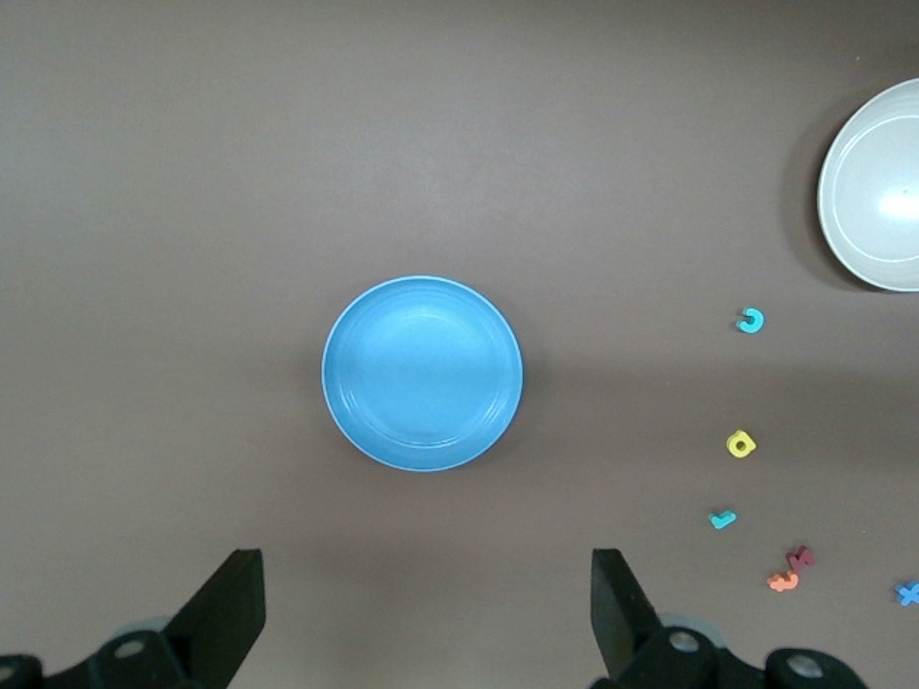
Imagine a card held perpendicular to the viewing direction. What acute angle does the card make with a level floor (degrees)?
9
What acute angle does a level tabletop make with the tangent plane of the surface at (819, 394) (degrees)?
0
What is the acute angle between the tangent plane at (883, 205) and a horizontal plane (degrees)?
3
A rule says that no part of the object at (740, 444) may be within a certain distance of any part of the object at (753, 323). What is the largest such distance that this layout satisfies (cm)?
10.1
